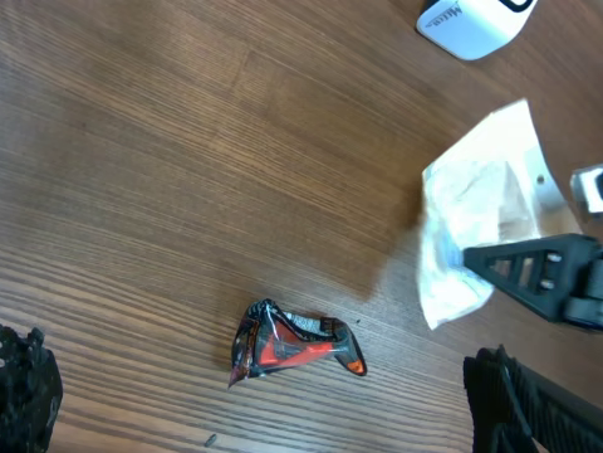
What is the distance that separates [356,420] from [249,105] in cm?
32.4

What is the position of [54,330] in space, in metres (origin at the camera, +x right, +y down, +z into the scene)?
(-0.184, 0.077, 0.288)

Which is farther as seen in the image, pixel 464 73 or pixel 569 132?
pixel 569 132

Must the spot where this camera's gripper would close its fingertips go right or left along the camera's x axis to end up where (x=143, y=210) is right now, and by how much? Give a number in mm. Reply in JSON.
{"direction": "left", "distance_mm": 116}

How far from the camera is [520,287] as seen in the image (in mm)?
323

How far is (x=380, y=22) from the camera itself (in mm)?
407

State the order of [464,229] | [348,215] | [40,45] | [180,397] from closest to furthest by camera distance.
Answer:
[40,45] → [180,397] → [464,229] → [348,215]

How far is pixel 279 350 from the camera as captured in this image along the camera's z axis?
0.340 meters

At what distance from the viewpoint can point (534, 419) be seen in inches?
3.00

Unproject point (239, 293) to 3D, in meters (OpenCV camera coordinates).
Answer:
(-0.055, 0.059, 0.353)

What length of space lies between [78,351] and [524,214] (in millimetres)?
380

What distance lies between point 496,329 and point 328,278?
9.59 inches

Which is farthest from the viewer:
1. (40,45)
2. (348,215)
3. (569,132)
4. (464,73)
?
(569,132)

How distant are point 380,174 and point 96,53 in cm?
27.3

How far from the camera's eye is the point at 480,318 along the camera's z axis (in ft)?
1.601

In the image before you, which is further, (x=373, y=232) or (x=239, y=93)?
(x=373, y=232)

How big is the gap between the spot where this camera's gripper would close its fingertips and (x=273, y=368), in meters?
0.263

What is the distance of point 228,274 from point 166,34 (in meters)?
0.201

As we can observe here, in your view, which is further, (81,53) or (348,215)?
(348,215)

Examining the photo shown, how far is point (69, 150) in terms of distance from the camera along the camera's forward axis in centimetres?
28.7

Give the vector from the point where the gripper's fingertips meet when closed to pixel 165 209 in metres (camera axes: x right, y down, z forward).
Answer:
(-0.101, -0.048, 0.226)

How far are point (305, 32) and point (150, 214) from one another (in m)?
0.215

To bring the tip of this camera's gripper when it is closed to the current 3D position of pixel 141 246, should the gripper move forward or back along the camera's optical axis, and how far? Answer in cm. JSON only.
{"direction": "forward", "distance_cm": 21.9}

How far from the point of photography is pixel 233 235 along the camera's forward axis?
348 millimetres

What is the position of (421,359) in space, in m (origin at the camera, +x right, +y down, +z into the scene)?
(0.128, 0.143, 0.450)

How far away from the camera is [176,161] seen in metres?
0.323

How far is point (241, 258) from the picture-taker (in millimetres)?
353
